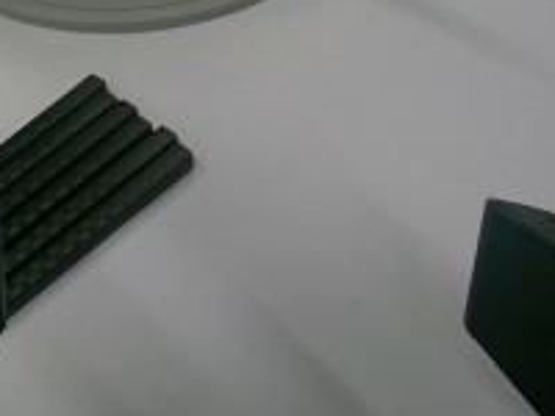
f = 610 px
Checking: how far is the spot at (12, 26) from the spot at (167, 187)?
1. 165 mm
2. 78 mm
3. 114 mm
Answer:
2.
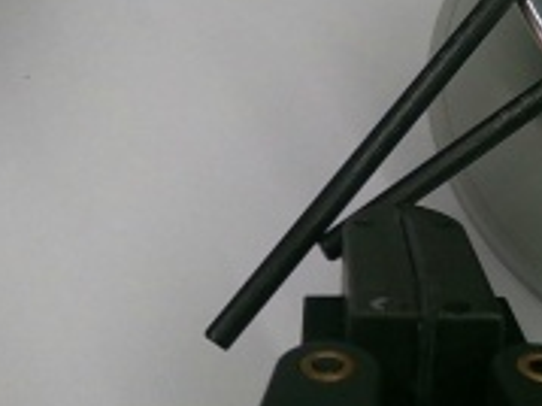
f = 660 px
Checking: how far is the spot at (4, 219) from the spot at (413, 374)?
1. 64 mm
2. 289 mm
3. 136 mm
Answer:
3.
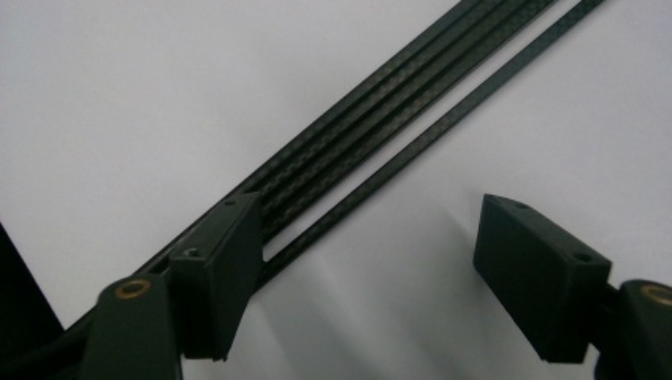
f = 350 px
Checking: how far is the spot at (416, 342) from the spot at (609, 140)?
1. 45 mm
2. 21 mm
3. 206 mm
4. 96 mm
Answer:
4.
